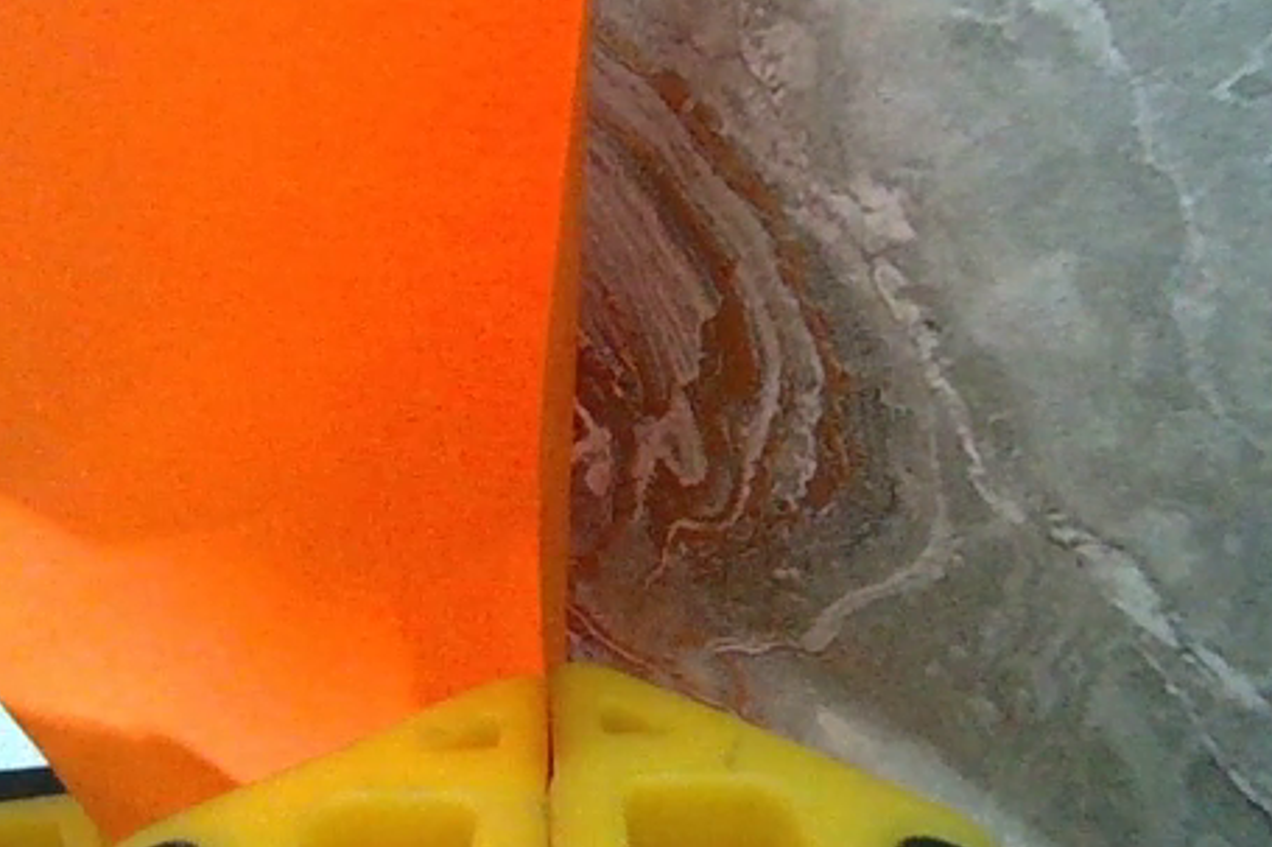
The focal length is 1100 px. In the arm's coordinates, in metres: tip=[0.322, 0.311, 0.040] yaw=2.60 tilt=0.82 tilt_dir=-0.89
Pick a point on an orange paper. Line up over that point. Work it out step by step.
Orange paper: at (141, 275)
Where the gripper would land: (710, 633)
Gap right in the picture ≈ -0.033 m
Gap up in the picture ≈ 0.038 m
Picture right, in the arm's axes = (cos(yaw), sin(yaw)) = (cos(2.60), sin(2.60)) = (-0.857, 0.516)
Picture up, in the arm's axes = (-sin(yaw), cos(yaw)) = (-0.516, -0.857)
Move = gap right × picture right + gap up × picture up = -0.033 × (-0.857, 0.516) + 0.038 × (-0.516, -0.857) = (0.009, -0.050) m
Target = tip + move = (0.322, 0.311) + (0.009, -0.050) = (0.331, 0.261) m
Distance to move = √(0.009² + (-0.050)²) = 0.051 m
Lined up before moving (within 0.02 m)? 0.051 ≥ 0.02, so no
